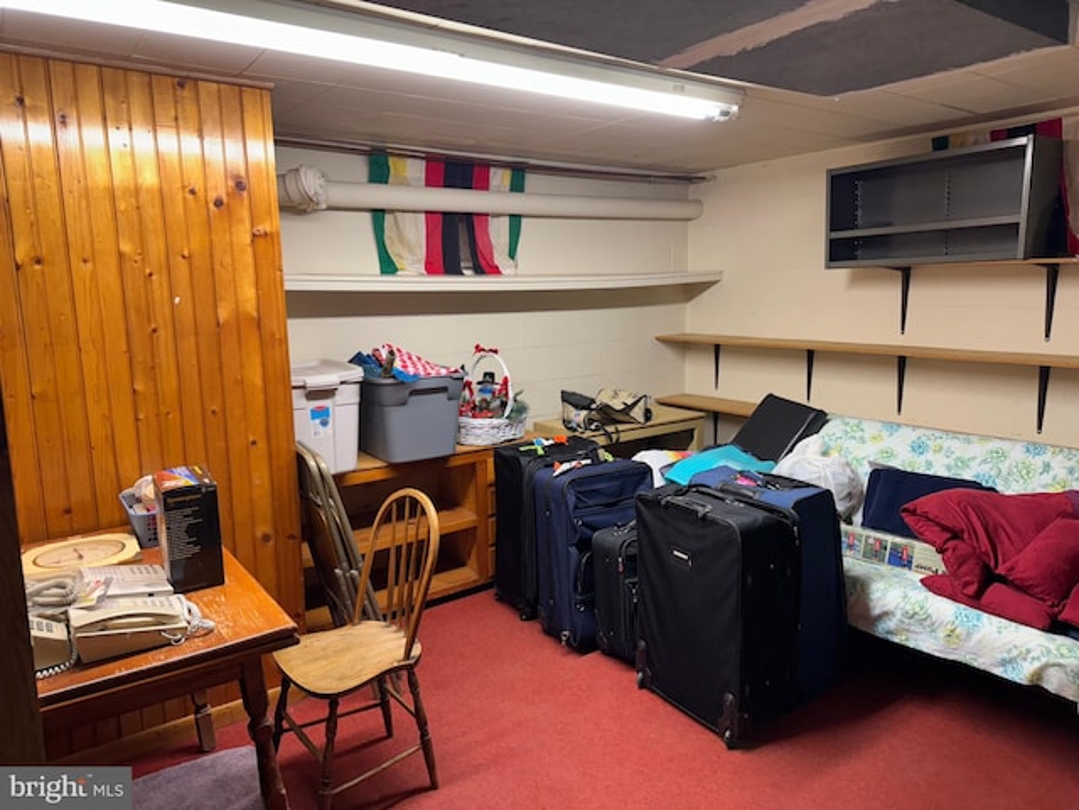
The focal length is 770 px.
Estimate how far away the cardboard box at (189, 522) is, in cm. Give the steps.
Edges: (183, 466), (195, 591)
Physical size ≈ 34.2 cm
Size in pixels = √((195 - 183)² + (591 - 466)²) = 126 px
Distance = focal length · physical size / size in pixels = 770 · 34.2 / 126 = 209.0 cm
